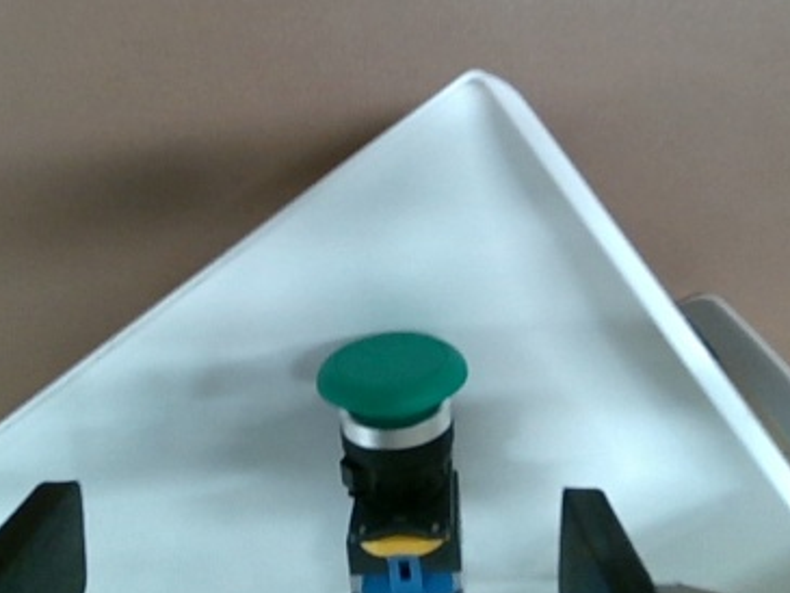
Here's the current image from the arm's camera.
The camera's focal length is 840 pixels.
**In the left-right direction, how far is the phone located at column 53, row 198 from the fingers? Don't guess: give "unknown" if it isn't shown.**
unknown

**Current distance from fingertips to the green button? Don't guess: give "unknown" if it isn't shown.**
The green button lies roughly 1.9 inches from the fingertips.

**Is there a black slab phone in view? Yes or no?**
no

